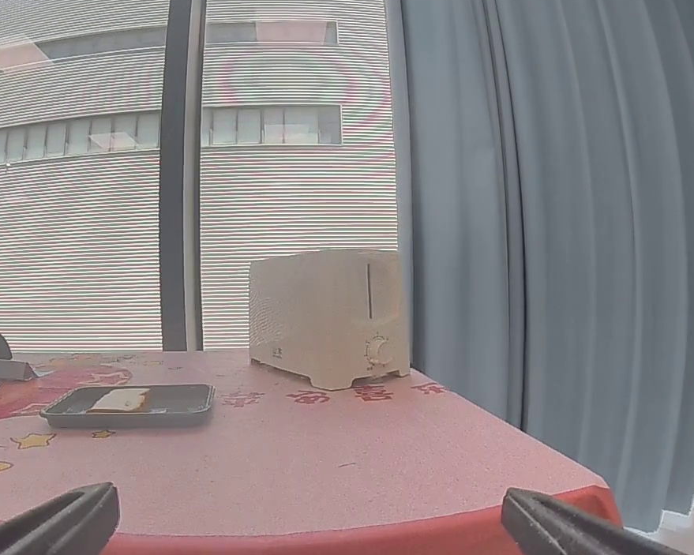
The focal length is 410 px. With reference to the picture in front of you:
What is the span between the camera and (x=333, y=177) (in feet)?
3.63

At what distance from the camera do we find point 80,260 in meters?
1.02

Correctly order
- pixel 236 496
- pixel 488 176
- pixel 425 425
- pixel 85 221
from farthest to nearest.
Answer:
pixel 85 221
pixel 488 176
pixel 425 425
pixel 236 496

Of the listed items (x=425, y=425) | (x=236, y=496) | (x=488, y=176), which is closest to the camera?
(x=236, y=496)

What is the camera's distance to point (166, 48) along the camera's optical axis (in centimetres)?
97.1

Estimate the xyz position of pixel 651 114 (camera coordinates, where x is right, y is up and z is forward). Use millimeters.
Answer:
(950, 504, 1080)

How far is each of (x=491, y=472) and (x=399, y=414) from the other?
0.13 m

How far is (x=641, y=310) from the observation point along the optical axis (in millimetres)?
1073

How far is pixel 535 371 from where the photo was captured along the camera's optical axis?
99.0cm

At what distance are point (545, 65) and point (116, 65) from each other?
1.23 meters

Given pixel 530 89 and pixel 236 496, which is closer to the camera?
pixel 236 496

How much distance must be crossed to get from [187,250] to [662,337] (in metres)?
1.41

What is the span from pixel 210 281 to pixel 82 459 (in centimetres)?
84.4

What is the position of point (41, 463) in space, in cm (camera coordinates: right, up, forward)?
(-21.3, -13.1, 22.7)

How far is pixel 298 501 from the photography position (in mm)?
214

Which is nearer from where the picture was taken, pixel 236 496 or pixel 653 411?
pixel 236 496

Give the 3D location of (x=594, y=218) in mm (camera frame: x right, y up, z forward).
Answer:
(675, 163, 1038)

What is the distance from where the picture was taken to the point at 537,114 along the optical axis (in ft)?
3.29

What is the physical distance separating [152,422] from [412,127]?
2.783 ft

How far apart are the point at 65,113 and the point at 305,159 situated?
0.74 metres

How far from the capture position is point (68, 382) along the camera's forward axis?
0.45 metres

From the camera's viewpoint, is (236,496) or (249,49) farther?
(249,49)

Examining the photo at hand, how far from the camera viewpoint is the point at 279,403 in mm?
412
